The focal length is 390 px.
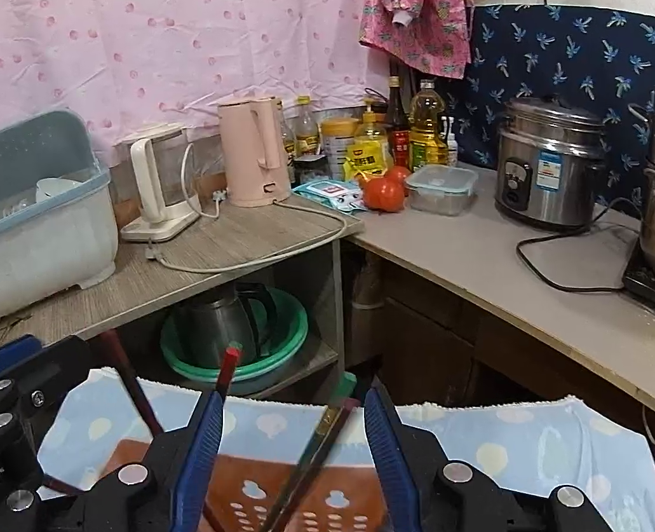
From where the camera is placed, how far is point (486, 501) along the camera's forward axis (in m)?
0.07

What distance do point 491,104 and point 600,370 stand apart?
893mm

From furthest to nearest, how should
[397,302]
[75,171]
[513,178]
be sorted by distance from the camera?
[397,302] > [513,178] > [75,171]

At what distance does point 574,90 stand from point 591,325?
668 millimetres

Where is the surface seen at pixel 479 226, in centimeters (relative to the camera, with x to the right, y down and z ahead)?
(32.1, -8.7, 79.1)

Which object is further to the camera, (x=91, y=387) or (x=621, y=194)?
(x=621, y=194)

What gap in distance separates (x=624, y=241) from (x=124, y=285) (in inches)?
40.85

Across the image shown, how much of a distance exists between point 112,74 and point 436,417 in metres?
0.87

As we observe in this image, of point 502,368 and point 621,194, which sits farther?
point 621,194

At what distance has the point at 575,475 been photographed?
0.980 feet

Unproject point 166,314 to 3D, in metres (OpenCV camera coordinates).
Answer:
(-0.396, 0.117, 0.912)

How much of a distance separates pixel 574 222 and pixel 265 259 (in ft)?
2.14

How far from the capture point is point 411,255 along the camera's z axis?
69.4 cm

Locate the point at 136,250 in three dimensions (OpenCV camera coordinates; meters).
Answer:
(-0.381, -0.036, 0.729)

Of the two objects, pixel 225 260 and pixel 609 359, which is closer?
pixel 609 359

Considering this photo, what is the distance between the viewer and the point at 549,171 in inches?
27.20

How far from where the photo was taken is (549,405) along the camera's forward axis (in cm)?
40.0

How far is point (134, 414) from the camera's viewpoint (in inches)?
15.90

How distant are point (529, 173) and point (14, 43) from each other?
1100 mm

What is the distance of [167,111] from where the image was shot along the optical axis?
0.82 meters

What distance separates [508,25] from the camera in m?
0.86

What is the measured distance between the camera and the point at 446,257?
67.9 centimetres

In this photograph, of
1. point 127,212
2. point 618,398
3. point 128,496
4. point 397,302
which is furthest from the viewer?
point 397,302
